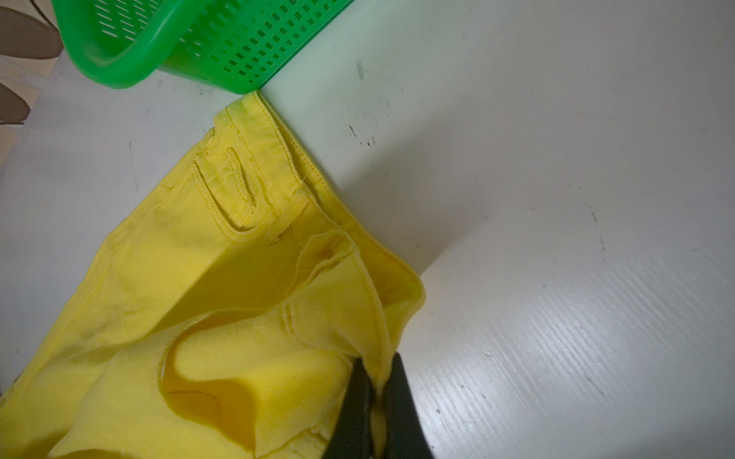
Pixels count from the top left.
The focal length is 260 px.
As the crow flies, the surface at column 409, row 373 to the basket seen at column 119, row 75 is 23.7 cm.
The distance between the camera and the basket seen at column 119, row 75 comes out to 14.1 cm.
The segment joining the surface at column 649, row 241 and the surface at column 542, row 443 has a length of 11.7 cm.
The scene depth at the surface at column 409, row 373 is 17.1 cm.
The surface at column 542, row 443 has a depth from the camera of 14.4 cm.
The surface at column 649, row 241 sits 13.1 cm from the camera.
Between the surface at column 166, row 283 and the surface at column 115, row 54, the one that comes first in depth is the surface at column 115, row 54.
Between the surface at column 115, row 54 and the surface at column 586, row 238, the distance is 30.5 cm.
